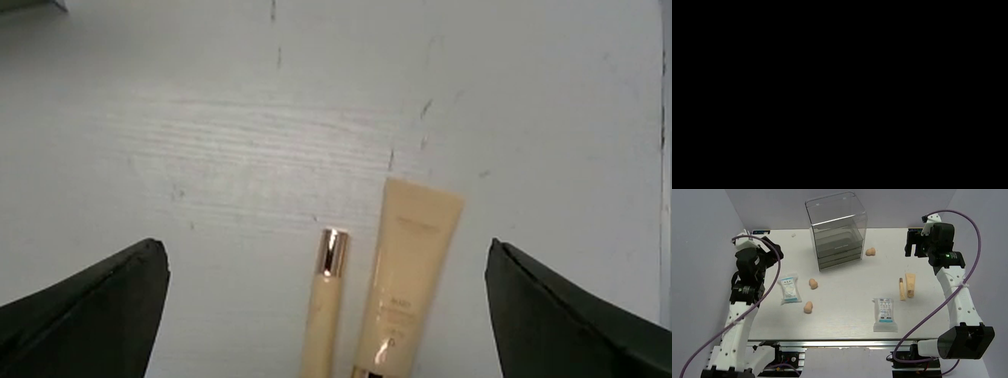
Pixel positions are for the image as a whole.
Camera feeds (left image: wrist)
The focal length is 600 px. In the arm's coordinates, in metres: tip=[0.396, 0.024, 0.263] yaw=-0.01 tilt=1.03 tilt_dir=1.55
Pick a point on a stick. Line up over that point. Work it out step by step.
Stick: at (315, 334)
Where the gripper would land: (334, 265)
Error right in the picture ~ -0.011 m
Error up in the picture ~ -0.044 m
Picture right, in the arm's axes = (cos(yaw), sin(yaw)) = (cos(-0.01), sin(-0.01)) = (1.000, -0.010)
Picture up, in the arm's axes = (-sin(yaw), cos(yaw)) = (0.010, 1.000)
Move = error right * picture right + error up * picture up = -0.011 * (1.000, -0.010) + (-0.044) * (0.010, 1.000) = (-0.011, -0.044) m
Target = tip + move = (0.396, 0.024) + (-0.011, -0.044) = (0.385, -0.020) m
Length of the move = sqrt((-0.011)**2 + (-0.044)**2) = 0.045 m
Lined up before the move (within 0.02 m)? 0.045 >= 0.02, so no
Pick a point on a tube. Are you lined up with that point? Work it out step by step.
Tube: at (396, 288)
Where the gripper would land: (334, 265)
Error right in the picture ~ 0.040 m
Error up in the picture ~ -0.014 m
Picture right, in the arm's axes = (cos(yaw), sin(yaw)) = (cos(-0.01), sin(-0.01)) = (1.000, -0.010)
Picture up, in the arm's axes = (-sin(yaw), cos(yaw)) = (0.010, 1.000)
Move = error right * picture right + error up * picture up = 0.040 * (1.000, -0.010) + (-0.014) * (0.010, 1.000) = (0.040, -0.014) m
Target = tip + move = (0.396, 0.024) + (0.040, -0.014) = (0.436, 0.010) m
Length of the move = sqrt(0.040**2 + (-0.014)**2) = 0.042 m
Lined up (within 0.02 m)? 0.042 >= 0.02, so no
